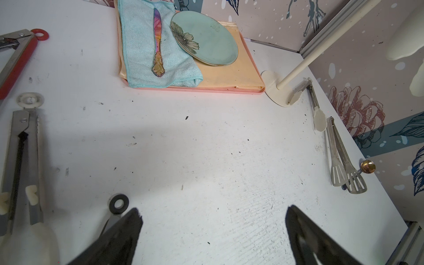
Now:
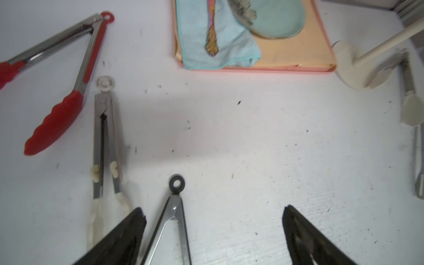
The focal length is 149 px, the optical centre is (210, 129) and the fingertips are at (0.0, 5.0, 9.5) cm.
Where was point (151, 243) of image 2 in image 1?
out of view
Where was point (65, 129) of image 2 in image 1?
out of view
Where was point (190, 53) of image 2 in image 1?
[135, 73]
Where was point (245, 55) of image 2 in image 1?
[188, 76]
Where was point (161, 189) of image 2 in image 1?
[98, 213]
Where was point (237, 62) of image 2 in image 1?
[183, 82]
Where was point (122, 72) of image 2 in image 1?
[55, 88]
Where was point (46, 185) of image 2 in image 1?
out of view
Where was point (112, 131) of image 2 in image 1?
[34, 152]
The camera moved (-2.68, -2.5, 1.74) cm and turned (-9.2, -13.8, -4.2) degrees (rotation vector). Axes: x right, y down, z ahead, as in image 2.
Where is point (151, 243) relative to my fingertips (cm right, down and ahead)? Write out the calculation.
In image 1: out of view, so can't triangulate
Depth ≈ 19.2 cm
Right of the camera ≈ -7.6 cm
Down from the camera ≈ 13.8 cm
Offset = (right, down, depth) - fingertips = (-7.6, 13.8, 19.2) - (0.0, 5.0, 9.5) = (-7.6, 8.8, 9.7) cm
If I closed now, would that point be between the fingertips? no
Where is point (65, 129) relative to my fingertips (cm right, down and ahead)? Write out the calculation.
In image 1: out of view, so can't triangulate
Depth ≈ 21.1 cm
Right of the camera ≈ -20.7 cm
Down from the camera ≈ 0.1 cm
Offset = (right, down, depth) - fingertips = (-20.7, 0.1, 21.1) - (0.0, 5.0, 9.5) = (-20.7, -4.9, 11.6) cm
If I closed now, would that point be between the fingertips? no
